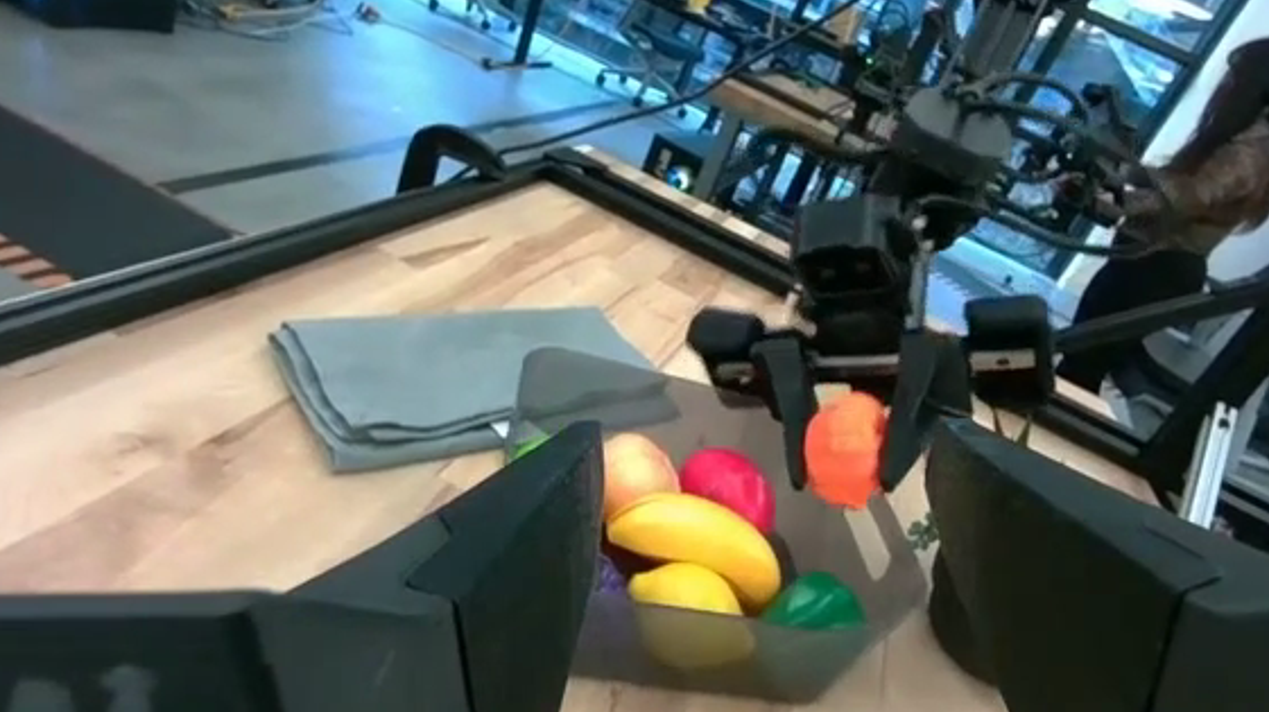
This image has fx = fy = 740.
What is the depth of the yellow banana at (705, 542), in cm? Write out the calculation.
Actual span ≈ 8.4 cm
Edge pixels: (627, 506), (781, 577)
Span in the image = √((781 − 627)² + (577 − 506)²) = 170 px
Depth = focal length × actual span / span in the image = 740 × 8.4 / 170 = 36.6 cm
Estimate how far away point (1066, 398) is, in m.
0.82
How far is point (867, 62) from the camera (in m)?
2.00
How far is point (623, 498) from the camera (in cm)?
36.6
